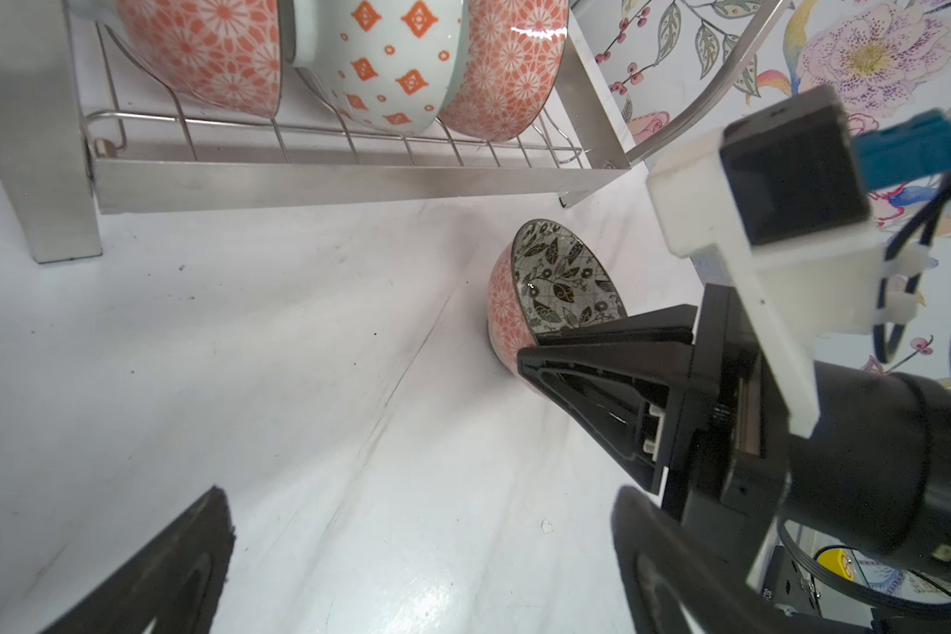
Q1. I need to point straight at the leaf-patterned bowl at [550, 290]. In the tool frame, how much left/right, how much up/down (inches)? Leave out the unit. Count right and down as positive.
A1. [3.7, 1.5]

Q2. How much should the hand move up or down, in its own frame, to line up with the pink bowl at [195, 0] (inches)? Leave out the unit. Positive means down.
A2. -4.2

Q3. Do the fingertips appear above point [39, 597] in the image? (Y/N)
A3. Y

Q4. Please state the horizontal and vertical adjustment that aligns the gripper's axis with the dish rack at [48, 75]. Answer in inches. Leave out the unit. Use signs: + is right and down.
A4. [-3.3, -3.5]

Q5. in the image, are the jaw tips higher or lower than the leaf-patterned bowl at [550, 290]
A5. lower

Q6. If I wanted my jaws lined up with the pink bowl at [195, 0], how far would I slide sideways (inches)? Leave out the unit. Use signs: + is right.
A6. -2.5

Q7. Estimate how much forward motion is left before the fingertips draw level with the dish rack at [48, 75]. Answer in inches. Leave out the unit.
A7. 1.5

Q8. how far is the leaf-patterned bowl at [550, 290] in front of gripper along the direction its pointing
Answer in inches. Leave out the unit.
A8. 7.3

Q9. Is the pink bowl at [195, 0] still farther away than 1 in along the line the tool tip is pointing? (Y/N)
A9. Y

